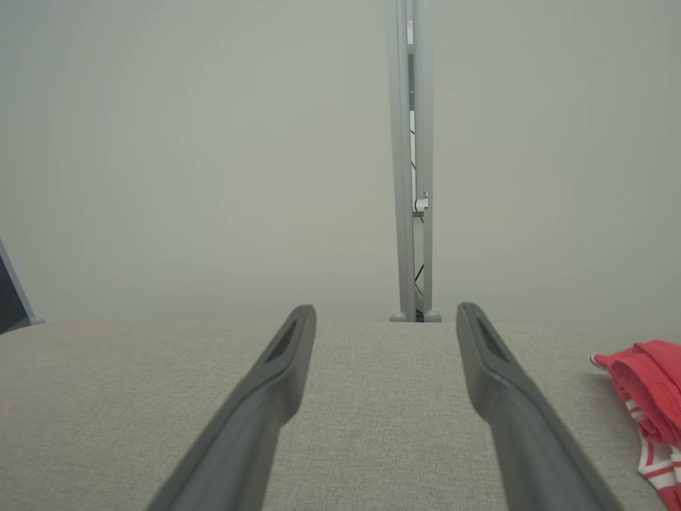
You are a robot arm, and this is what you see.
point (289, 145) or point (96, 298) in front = point (289, 145)
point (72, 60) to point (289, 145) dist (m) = 0.456
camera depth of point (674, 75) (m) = 0.523
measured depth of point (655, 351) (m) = 0.242
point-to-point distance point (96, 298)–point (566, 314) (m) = 1.096
